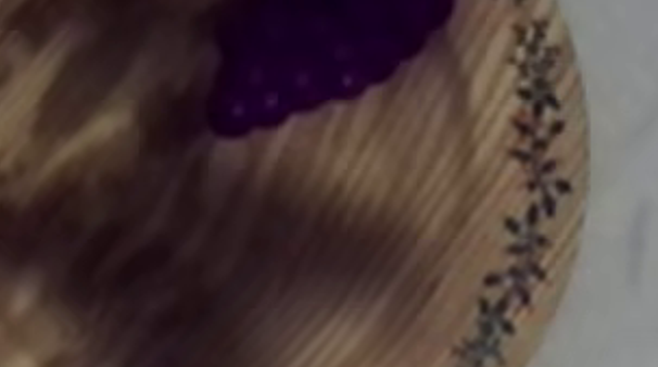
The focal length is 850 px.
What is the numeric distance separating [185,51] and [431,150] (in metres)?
0.105

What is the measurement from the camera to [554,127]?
0.332 metres

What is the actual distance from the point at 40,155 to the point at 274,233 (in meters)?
0.099

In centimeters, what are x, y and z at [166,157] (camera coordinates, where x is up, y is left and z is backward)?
(1.0, 6.4, -32.8)

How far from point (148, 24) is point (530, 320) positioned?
7.56 inches

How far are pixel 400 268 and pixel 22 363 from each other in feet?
0.507

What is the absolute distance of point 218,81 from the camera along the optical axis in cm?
30.3

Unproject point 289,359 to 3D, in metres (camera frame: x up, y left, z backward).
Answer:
(-0.069, 0.015, -0.325)

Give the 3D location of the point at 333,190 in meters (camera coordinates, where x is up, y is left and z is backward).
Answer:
(-0.003, -0.002, -0.332)

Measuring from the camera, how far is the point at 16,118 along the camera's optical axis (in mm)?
323

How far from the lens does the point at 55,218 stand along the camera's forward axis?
0.322 m

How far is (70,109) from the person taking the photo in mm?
325

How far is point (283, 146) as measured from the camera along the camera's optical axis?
1.087 ft

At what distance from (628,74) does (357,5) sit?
13.3cm

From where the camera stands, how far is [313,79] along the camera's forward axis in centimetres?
29.5

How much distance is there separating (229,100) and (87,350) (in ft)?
0.374

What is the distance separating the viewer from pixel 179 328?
0.324 m

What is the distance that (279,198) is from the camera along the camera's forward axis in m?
0.330
